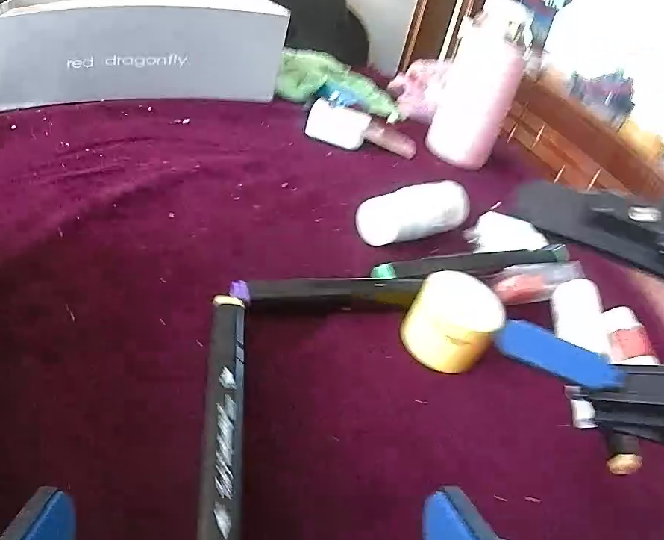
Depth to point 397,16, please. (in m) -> Approximately 1.646 metres.
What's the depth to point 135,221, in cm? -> The depth is 24.0 centimetres.
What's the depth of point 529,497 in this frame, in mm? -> It's 174 millimetres away.
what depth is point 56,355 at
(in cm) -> That's 15.9 centimetres.
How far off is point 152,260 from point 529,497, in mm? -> Roughly 213 millimetres.
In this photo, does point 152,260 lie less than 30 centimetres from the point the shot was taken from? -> yep
